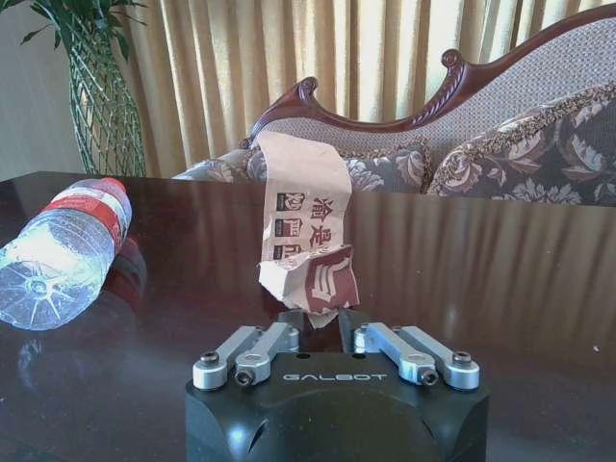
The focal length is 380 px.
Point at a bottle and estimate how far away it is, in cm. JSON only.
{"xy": [54, 267], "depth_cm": 21.6}
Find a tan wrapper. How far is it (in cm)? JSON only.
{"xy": [306, 225], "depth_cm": 27.2}
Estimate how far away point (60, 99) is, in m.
2.418
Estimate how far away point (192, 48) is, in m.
2.229
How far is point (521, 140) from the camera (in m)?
1.164
